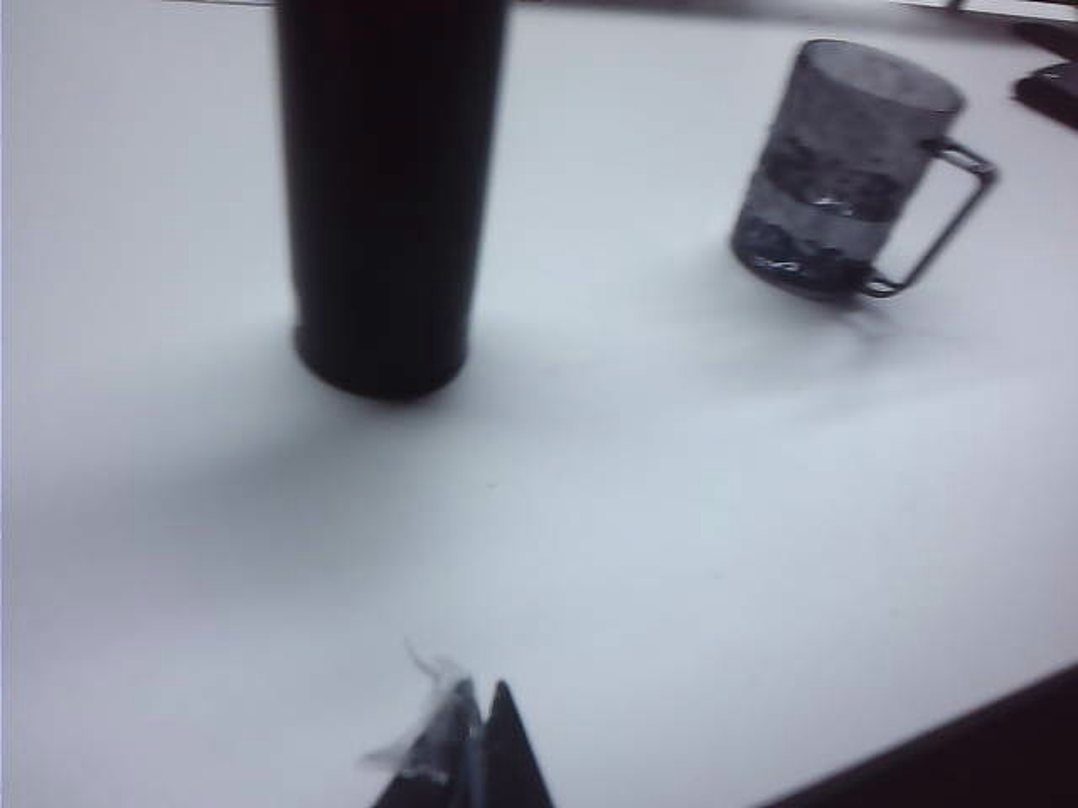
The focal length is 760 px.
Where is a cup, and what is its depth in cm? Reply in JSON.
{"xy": [866, 116], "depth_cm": 31.5}
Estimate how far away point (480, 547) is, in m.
0.231
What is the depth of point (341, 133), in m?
0.205
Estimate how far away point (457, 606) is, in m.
0.215
